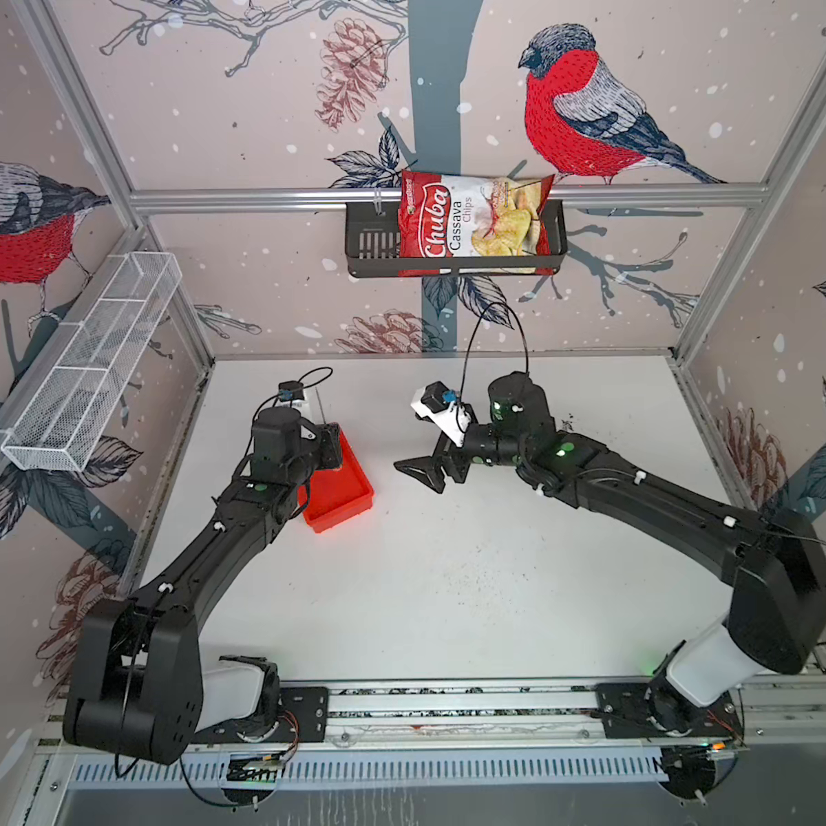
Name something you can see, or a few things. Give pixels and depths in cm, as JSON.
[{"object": "white wire mesh basket", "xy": [103, 350], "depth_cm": 81.5}]
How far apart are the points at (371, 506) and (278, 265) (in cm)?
55.8
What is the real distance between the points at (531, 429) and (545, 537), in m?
0.40
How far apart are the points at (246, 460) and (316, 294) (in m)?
0.58
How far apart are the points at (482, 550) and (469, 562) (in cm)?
3.3
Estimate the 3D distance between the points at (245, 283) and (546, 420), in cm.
77.9
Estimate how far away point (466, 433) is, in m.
0.69
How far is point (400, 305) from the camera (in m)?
1.18
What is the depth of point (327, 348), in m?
1.26
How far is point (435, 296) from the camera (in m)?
1.16
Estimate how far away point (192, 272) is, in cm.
107.8
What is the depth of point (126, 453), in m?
0.97
